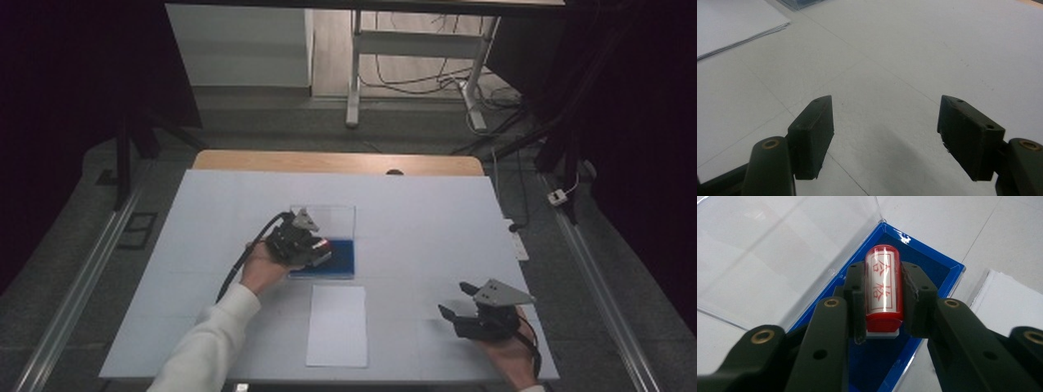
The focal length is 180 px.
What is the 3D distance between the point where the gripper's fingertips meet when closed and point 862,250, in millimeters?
56

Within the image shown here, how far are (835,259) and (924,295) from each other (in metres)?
0.110

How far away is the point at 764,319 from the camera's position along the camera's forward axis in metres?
0.149

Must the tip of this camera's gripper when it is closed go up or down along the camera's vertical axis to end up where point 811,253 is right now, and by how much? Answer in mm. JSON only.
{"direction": "up", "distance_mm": 34}

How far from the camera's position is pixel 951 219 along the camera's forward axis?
183 millimetres

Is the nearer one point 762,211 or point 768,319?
point 768,319

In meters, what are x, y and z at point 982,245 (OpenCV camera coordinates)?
(0.109, -0.047, 0.171)

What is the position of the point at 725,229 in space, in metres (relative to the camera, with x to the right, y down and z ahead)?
(-0.150, -0.067, 0.182)

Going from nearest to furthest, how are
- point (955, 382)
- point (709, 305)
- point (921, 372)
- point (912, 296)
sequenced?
point (955, 382) → point (912, 296) → point (921, 372) → point (709, 305)

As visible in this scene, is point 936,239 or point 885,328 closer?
point 885,328

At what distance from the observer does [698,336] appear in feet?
0.475

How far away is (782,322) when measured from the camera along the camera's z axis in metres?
0.148

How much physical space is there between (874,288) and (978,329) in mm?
52

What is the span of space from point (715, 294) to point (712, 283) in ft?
0.038

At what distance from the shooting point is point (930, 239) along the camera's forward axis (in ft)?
0.571

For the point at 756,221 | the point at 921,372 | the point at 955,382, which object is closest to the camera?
the point at 955,382

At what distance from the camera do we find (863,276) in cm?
9.7

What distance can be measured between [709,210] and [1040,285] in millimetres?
339

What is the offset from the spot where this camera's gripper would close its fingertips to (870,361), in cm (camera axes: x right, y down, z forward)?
(-0.4, 5.1, 1.5)

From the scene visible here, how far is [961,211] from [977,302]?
10.2cm

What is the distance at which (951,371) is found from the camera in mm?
64

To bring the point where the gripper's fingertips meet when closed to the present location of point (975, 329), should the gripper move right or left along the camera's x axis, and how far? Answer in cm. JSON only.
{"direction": "right", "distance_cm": 3.4}

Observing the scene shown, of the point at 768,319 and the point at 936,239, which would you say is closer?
the point at 768,319

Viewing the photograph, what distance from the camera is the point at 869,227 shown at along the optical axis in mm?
179

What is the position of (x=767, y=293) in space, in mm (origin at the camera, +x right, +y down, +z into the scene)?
(-92, 0, 157)

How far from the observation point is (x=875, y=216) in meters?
0.184

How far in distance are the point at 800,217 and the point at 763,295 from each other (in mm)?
88
